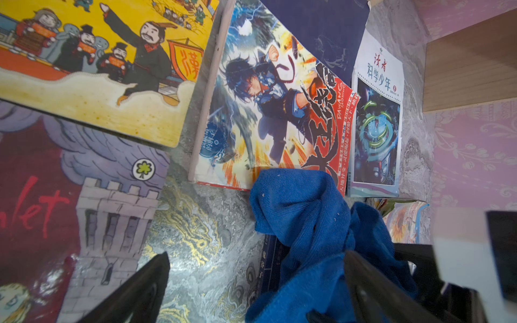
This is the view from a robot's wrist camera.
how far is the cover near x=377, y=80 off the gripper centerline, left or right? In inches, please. 9 inches to the right
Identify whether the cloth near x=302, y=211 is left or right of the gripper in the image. right
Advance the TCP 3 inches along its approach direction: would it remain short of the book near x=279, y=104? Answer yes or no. yes
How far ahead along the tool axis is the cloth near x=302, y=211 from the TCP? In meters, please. ~0.07 meters
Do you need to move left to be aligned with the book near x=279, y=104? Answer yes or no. no
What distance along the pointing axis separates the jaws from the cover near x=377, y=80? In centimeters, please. ~29 centimeters
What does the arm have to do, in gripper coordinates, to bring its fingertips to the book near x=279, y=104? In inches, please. 1 inch to the right; 2 inches up; 5 inches forward
